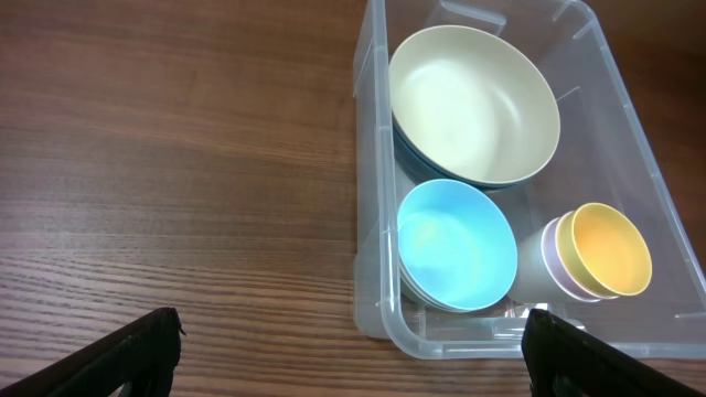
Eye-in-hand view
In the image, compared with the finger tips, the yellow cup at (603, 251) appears higher.
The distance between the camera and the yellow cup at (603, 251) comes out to 29.9 centimeters.
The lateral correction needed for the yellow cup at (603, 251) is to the right.
